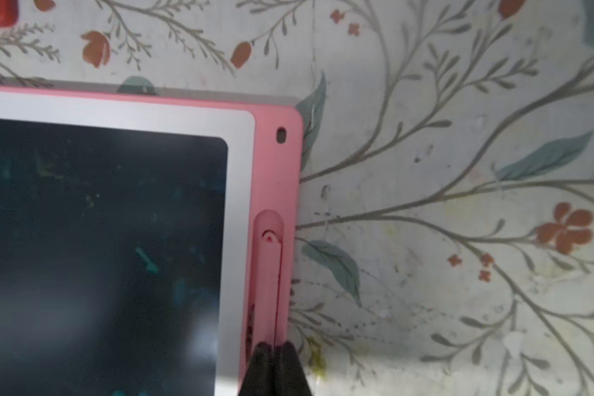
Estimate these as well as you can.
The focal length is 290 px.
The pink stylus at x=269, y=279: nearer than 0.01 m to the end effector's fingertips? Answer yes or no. no
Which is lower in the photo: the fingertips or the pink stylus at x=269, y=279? the fingertips
